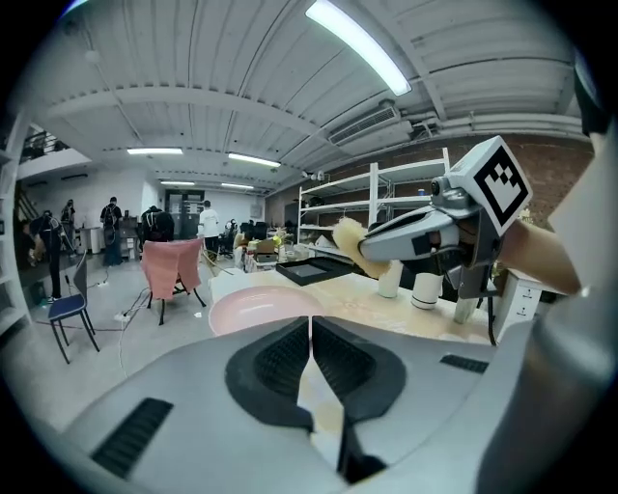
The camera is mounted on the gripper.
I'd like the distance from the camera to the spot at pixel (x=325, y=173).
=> roughly 11.9 feet
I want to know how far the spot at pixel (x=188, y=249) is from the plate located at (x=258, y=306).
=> roughly 4.5 feet
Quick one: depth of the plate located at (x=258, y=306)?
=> roughly 1.2 feet
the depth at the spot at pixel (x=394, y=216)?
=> roughly 7.4 feet
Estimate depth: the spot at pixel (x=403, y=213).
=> roughly 7.0 feet
